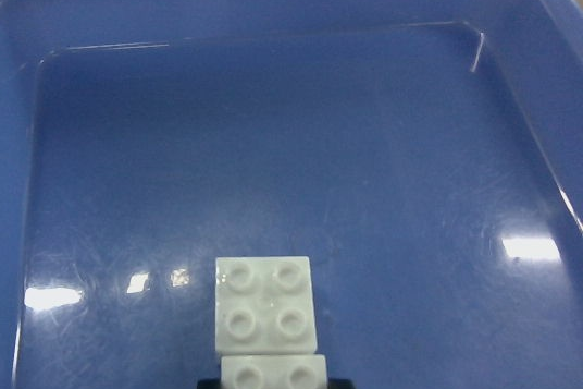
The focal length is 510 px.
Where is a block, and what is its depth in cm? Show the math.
Pixel: (264, 311)
Endpoints: (215, 307), (312, 304)
Apparent size = √((312 − 215)² + (307 − 304)²) = 97 px
Real size ≈ 3.1 cm
Distance from the camera = focal length × real size ÷ apparent size = 510 × 3.1 ÷ 97 = 16.3 cm
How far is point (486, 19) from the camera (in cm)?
24.7
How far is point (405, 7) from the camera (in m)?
0.248
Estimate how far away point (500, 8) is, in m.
0.241
